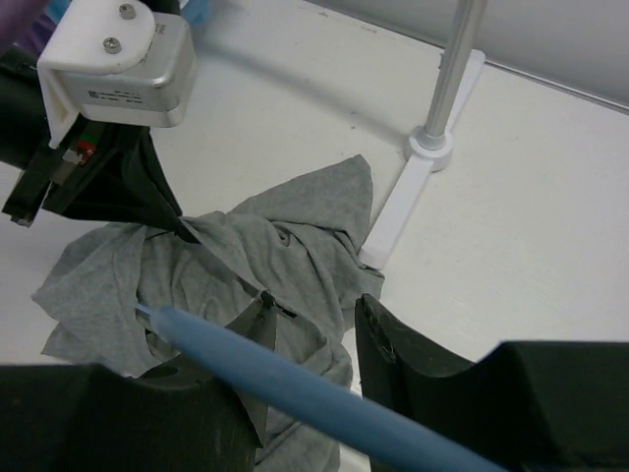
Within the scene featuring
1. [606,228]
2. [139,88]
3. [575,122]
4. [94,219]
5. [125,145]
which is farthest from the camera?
[575,122]

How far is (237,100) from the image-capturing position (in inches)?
21.05

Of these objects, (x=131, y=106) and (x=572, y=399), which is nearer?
(x=572, y=399)

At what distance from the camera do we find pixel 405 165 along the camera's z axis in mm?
487

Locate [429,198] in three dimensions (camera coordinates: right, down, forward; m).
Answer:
(0.134, -0.049, 0.466)

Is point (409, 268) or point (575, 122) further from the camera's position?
point (575, 122)

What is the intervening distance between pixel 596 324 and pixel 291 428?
329 mm

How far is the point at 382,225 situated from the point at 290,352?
172 millimetres

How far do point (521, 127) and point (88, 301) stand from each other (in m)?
0.548

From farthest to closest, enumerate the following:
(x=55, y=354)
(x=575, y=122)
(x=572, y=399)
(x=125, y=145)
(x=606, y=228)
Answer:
(x=575, y=122)
(x=606, y=228)
(x=55, y=354)
(x=125, y=145)
(x=572, y=399)

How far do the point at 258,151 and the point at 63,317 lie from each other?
0.283 m

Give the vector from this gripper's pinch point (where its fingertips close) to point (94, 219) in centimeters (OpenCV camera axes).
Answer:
(-14.8, -3.6, 10.8)

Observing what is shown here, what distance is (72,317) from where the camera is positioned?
0.338 meters

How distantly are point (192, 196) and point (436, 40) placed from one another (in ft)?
1.462

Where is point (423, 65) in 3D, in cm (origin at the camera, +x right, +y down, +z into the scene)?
(15.3, -25.6, 56.7)

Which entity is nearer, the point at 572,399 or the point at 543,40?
the point at 572,399

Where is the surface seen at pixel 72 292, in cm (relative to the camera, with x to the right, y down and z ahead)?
(-22.1, 4.8, 34.2)

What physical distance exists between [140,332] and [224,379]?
30.0 cm

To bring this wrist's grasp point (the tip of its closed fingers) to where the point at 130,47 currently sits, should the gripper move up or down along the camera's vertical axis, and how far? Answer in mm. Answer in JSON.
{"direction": "up", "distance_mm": 91}

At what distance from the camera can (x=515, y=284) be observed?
41.8 cm

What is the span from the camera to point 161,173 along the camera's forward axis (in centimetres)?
26.0

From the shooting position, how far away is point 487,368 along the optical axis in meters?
0.041

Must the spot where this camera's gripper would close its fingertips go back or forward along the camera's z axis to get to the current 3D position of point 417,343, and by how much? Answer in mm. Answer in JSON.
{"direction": "back", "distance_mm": 57}

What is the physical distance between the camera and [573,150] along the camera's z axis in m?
0.498

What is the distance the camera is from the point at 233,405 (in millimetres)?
75

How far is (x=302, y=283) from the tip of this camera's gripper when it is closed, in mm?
237

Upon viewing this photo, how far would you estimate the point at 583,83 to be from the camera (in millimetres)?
578
